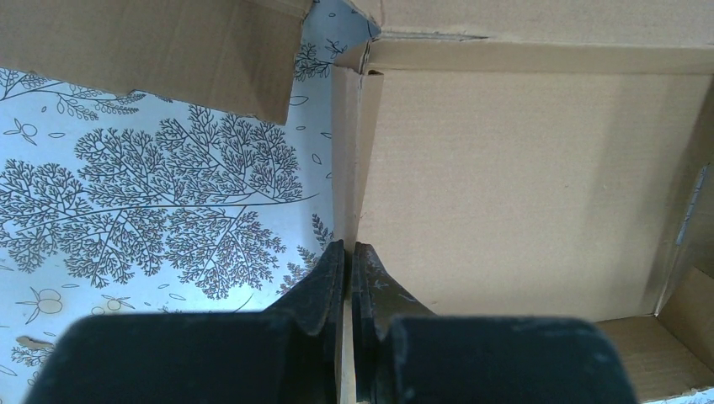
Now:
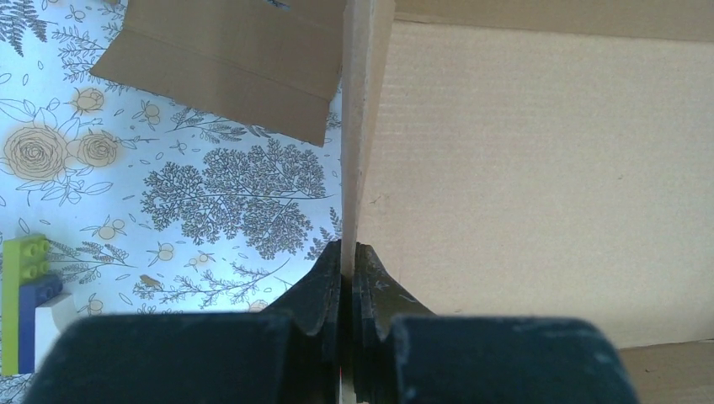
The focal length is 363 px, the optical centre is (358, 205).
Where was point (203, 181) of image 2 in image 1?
[84, 188]
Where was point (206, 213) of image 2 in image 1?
[103, 239]
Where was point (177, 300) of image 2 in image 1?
hidden
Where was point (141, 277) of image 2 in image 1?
[19, 339]
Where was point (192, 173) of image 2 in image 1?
[61, 177]
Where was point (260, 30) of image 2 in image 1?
out of view
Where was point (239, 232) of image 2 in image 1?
[164, 264]
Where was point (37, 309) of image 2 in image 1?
out of view
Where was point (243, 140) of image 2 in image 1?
[143, 112]
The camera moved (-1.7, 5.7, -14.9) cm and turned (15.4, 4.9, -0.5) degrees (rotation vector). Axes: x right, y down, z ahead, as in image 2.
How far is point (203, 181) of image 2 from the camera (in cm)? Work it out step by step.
Same point in image 1: (84, 188)
Lens distortion: small
Without the rotation = (84, 188) rotated by (-15.4, -4.9, 0.5) degrees = (24, 287)
Shift in x = 24 − 203 = -179 px
Pixels from centre = 24 − 358 = -334 px
Depth = (focal length × move right − pixels from centre × move ahead) / shift = (363 × (-1.7) − (-334) × (-14.9)) / (-179) = (-617.1 − 4976.6) / (-179) = -5593.7 / (-179) = 31.2 cm
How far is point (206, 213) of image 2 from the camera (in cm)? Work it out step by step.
Same point in image 1: (103, 239)
Lens distortion: small
Without the rotation = (103, 239) rotated by (-15.4, -4.9, 0.5) degrees = (33, 346)
Shift in x = 33 − 206 = -173 px
Pixels from centre = 33 − 358 = -325 px
Depth = (focal length × move right − pixels from centre × move ahead) / shift = (363 × (-1.7) − (-325) × (-14.9)) / (-173) = (-617.1 − 4842.5) / (-173) = -5459.6 / (-173) = 31.6 cm
